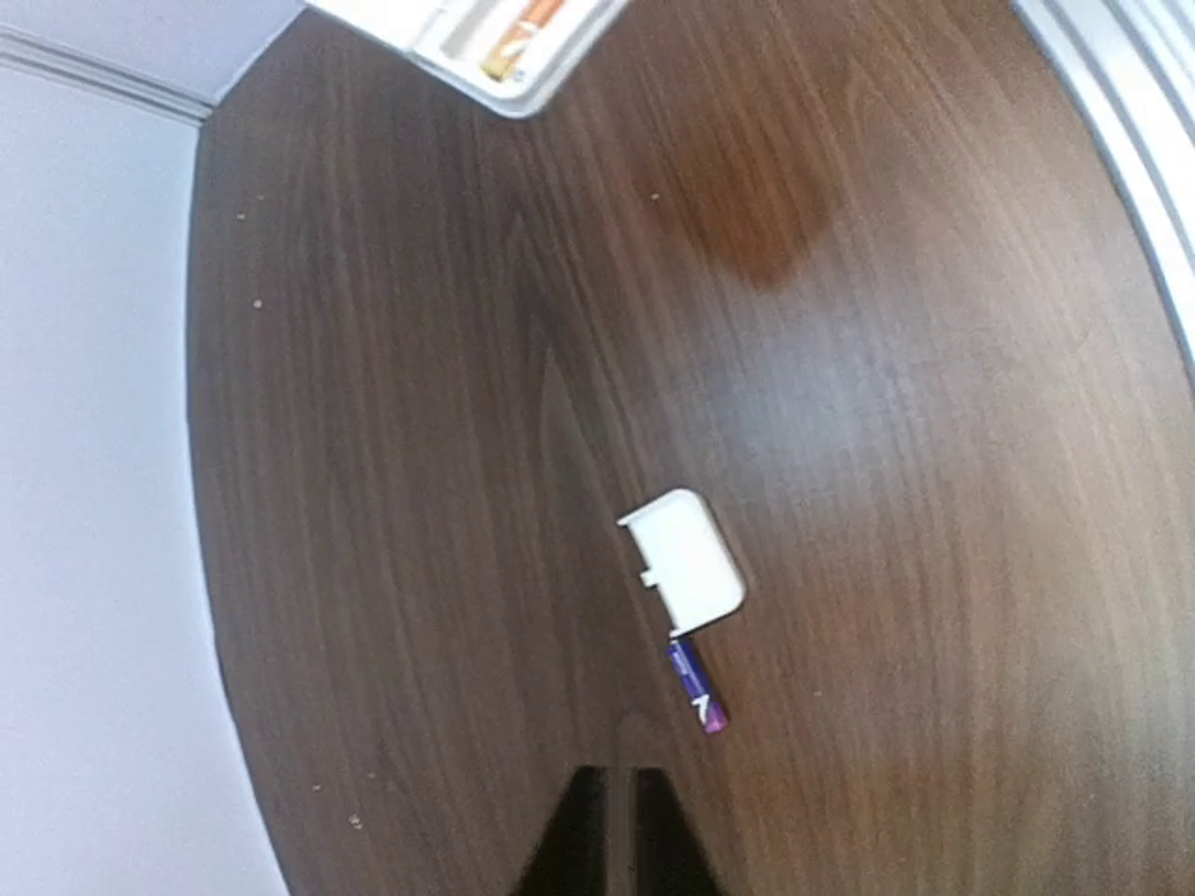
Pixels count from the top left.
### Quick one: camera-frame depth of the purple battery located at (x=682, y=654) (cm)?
26.8 centimeters

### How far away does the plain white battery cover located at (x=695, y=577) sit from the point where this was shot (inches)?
10.3 inches

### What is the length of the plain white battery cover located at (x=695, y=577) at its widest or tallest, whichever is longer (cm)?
5.8 centimeters

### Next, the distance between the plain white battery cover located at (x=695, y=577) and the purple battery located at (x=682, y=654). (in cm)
3.6 centimeters

